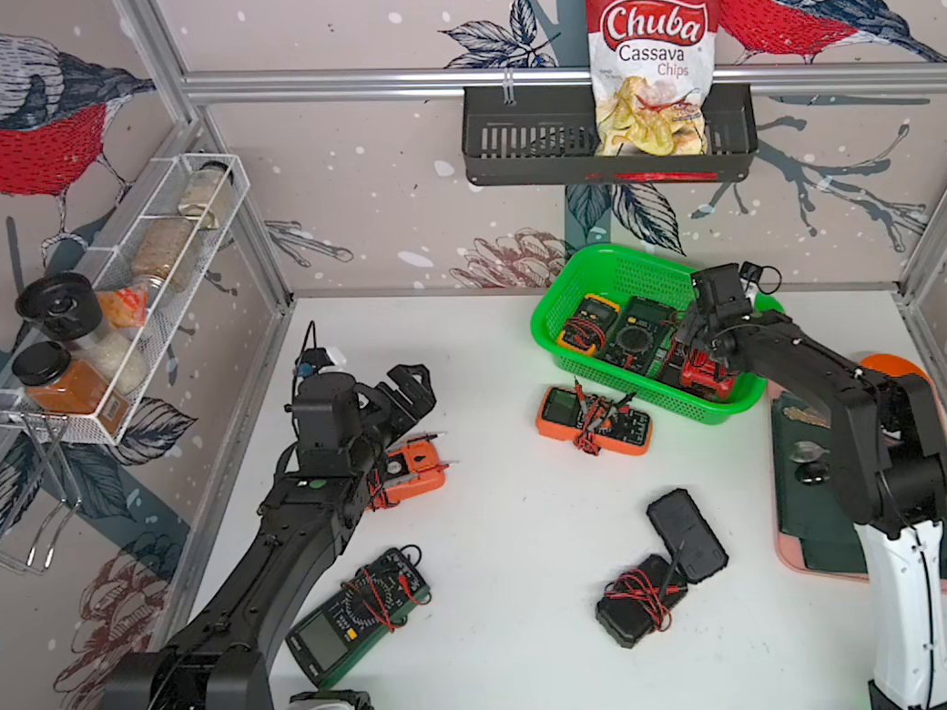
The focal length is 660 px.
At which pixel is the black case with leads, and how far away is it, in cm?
(639, 601), 82.0 cm
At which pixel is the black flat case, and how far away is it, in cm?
(689, 537), 88.7 cm
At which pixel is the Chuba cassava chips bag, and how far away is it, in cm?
(654, 91), 85.1 cm
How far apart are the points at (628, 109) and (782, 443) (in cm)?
54.6
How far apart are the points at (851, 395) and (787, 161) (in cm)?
61.6
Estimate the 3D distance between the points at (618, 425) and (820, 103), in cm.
58.5
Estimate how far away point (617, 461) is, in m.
0.987
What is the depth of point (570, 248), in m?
1.226
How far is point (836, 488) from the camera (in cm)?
63.9
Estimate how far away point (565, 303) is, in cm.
112.7
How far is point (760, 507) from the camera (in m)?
0.950
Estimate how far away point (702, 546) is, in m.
0.880
